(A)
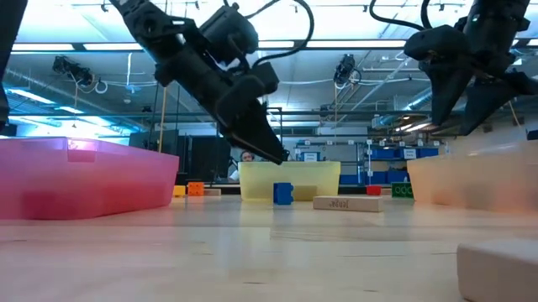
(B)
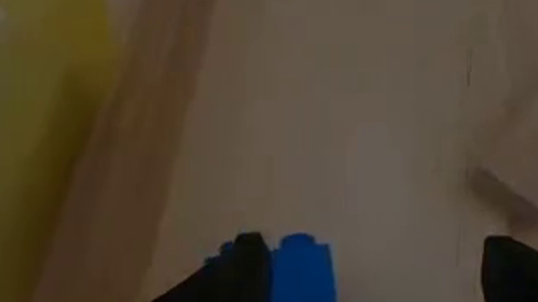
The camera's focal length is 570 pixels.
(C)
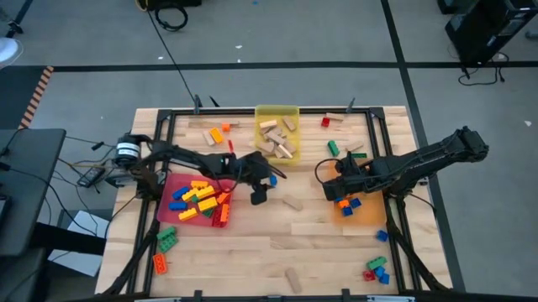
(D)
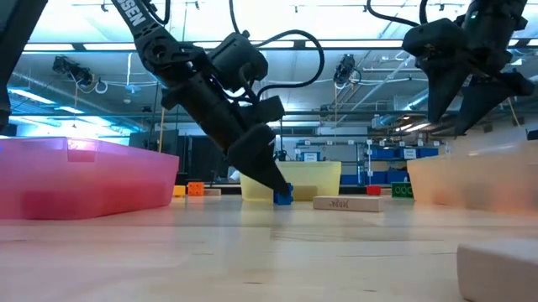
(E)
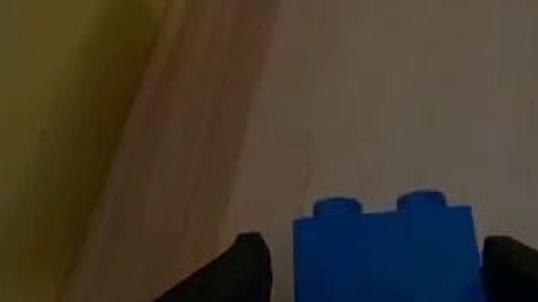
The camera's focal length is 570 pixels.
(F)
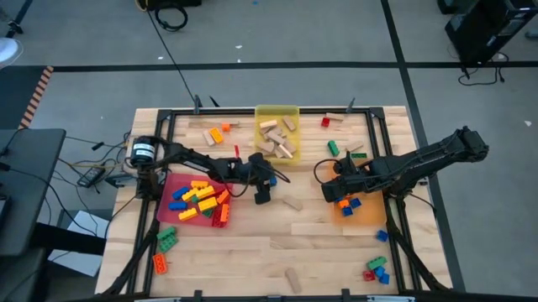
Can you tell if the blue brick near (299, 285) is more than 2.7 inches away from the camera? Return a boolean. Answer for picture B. true
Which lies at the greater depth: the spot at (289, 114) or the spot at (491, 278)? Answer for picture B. It's the spot at (289, 114).
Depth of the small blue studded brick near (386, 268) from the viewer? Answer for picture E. Its depth is about 3.7 inches.
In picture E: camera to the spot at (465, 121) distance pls That's 5.3 inches.
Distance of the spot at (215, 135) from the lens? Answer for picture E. Looks like 5.8 inches.
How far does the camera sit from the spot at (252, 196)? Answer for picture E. That's 5.4 inches.
